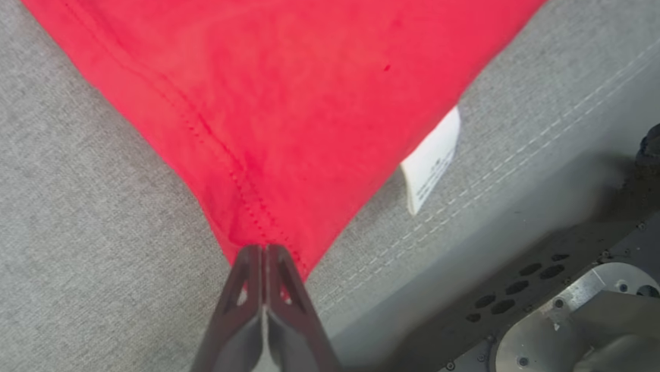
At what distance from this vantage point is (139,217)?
0.147 meters

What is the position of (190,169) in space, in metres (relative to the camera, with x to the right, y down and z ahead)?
(-0.054, -0.007, 0.140)

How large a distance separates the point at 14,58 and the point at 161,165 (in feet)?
0.251

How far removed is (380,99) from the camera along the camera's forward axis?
0.161m

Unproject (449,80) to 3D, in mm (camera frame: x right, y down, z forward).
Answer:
(49, -44, 170)

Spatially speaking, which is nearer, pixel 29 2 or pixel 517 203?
pixel 29 2

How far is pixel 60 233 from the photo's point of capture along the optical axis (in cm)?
14.0

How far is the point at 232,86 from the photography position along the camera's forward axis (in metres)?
0.148

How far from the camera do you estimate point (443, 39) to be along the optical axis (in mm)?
169

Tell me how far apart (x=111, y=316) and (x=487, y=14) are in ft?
0.673

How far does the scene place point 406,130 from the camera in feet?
0.531

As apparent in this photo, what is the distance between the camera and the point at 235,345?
0.069m

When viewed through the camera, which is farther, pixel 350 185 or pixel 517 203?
pixel 517 203

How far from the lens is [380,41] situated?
0.162 meters

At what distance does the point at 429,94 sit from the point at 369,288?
0.286 feet

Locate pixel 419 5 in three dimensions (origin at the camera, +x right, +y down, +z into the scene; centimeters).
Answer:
(3.6, -7.3, 16.6)

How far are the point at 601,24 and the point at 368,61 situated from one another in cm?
12.3

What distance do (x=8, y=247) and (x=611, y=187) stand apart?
0.275 meters

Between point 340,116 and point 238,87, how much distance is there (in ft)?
0.138

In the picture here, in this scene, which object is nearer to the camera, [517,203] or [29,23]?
[29,23]

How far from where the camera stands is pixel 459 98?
0.181 m
